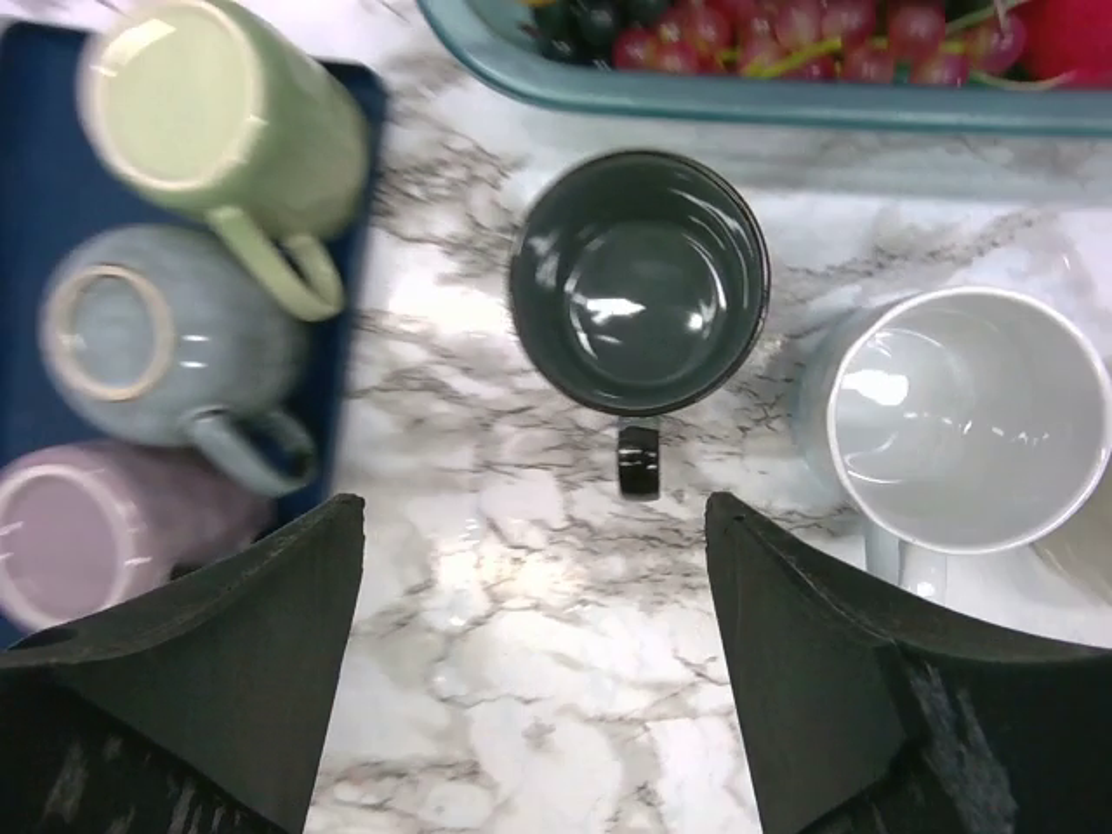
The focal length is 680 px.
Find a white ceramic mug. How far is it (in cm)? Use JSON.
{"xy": [956, 403], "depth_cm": 30.1}
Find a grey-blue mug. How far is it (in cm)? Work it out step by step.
Location: (164, 343)
Opposite edges: (155, 445), (229, 256)
Size in pixels = √((229 − 155)² + (445 − 256)²) = 203 px
Physical size ≈ 8.4 cm
Distance = focal length × physical size / size in pixels = 680 × 8.4 / 203 = 28.1 cm
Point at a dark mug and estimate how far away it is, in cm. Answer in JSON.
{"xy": [638, 264], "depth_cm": 30.6}
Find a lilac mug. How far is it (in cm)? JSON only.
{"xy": [101, 516], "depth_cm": 27.3}
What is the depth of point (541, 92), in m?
0.24
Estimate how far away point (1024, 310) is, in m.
0.21
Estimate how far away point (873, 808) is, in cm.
7.3
